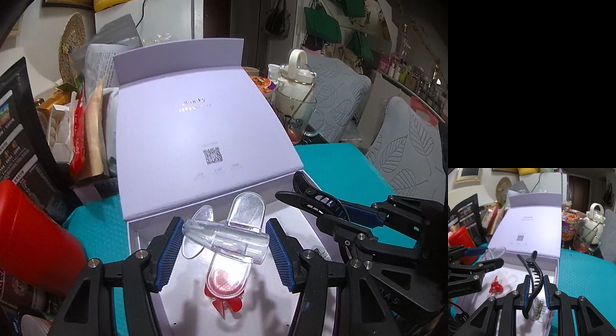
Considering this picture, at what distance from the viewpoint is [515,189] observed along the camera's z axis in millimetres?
360

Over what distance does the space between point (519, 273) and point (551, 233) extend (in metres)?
0.14

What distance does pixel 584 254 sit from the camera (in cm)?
23.9

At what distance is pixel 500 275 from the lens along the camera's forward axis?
0.22 metres

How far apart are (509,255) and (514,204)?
237mm

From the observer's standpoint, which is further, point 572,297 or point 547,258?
point 547,258

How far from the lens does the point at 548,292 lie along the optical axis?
0.08 m

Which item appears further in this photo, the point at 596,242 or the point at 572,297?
the point at 596,242

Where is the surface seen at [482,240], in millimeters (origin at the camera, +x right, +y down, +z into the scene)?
(-247, -58, 337)

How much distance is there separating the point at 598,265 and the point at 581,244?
10.0cm

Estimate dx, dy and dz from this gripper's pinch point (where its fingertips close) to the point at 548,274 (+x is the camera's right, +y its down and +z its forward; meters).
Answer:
(0.035, 0.017, 0.082)

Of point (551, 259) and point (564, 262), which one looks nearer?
point (551, 259)

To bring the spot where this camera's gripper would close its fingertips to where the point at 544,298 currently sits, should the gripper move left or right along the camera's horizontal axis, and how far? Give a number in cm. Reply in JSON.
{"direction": "right", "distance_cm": 2.0}

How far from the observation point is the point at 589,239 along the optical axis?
0.22 meters

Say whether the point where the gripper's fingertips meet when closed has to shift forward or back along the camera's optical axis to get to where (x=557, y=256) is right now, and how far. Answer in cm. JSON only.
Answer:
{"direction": "forward", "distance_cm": 5.1}

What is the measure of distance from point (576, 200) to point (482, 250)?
3.81 meters

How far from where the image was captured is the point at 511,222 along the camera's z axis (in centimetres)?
25.9

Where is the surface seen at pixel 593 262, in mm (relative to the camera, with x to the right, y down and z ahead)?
(205, 34, 208)

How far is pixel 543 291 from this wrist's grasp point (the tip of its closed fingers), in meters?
0.07

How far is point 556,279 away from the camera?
152 mm

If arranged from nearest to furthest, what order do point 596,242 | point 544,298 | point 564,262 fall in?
point 544,298 → point 564,262 → point 596,242

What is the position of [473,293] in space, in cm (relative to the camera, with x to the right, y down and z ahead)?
(-18.0, 12.2, 16.8)

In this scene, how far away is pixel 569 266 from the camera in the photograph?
21.5 centimetres

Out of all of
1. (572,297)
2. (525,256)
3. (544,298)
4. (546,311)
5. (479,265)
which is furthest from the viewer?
(525,256)

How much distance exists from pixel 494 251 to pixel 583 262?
0.25m

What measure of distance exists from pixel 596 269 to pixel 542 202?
31.2 cm

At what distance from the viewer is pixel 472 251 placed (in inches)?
5.31
